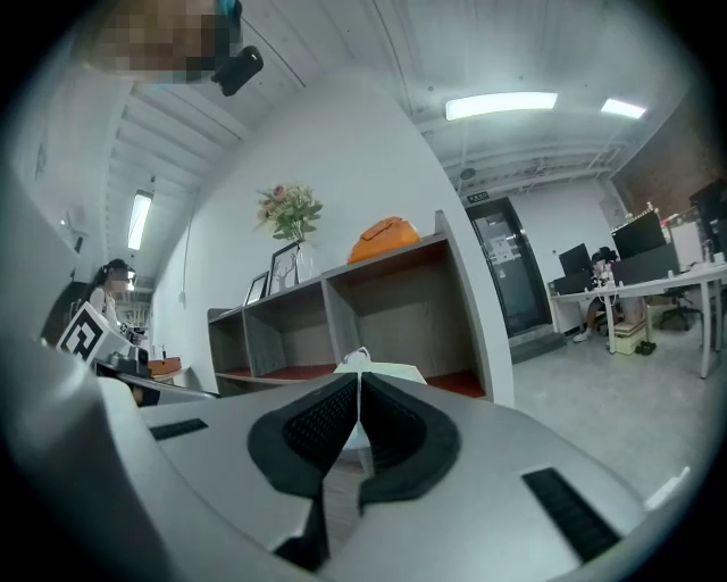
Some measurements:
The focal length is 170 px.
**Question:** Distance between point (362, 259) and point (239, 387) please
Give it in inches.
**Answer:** roughly 30.2 inches

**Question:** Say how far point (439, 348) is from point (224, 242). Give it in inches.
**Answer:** roughly 46.3 inches

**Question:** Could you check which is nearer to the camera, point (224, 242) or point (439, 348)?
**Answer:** point (439, 348)

